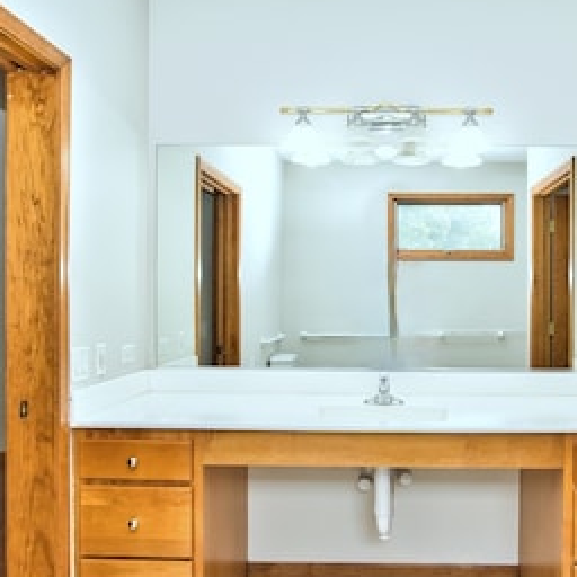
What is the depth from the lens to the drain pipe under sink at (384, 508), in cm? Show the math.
Edges: (384, 467), (384, 541)
Real size across the line of sight ~ 28.7 cm
Apparent size = 541 - 467 = 74 px
Focal length ~ 670 px
Depth = focal length * real size / apparent size = 670 * 28.7 / 74 = 259.9 cm
